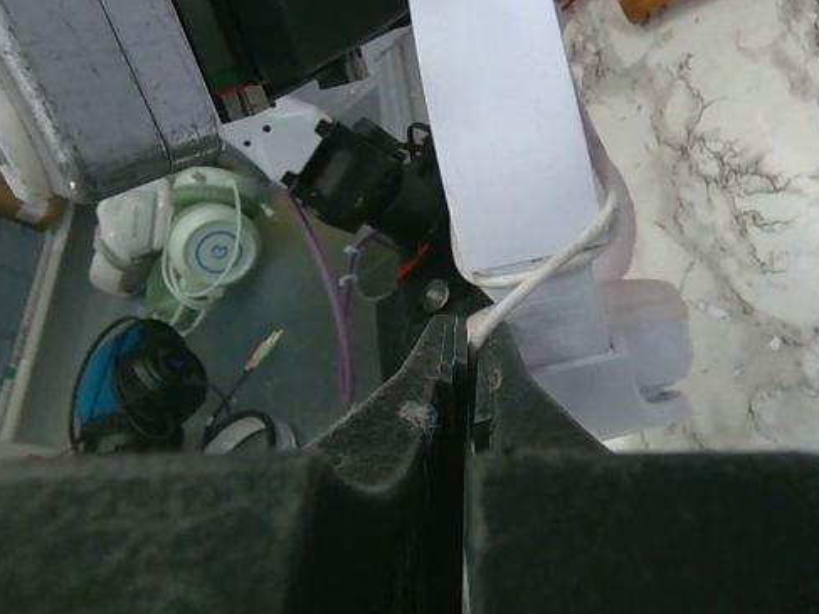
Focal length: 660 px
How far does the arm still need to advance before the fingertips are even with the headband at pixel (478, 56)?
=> That'd be 4.0cm.
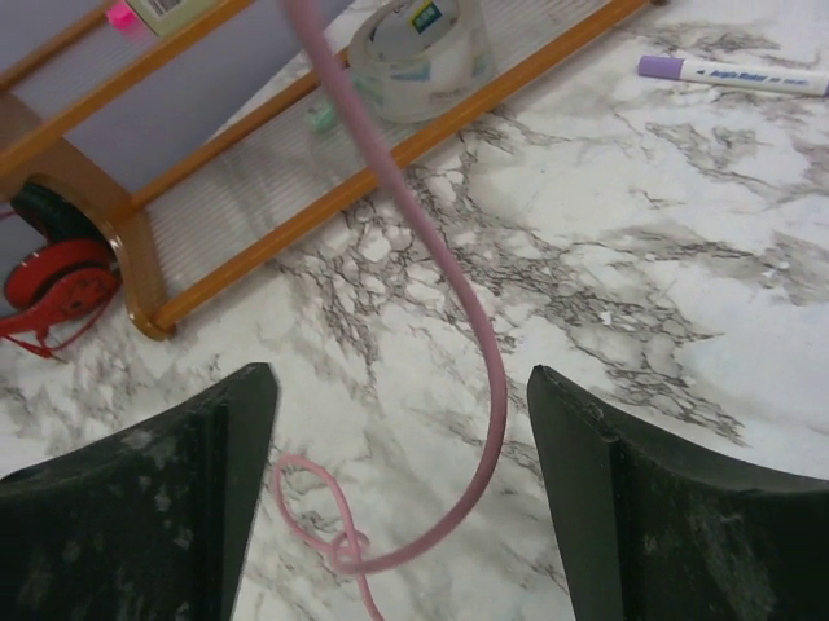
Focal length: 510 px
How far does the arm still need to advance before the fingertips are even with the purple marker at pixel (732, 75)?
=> That'd be 25.4cm.
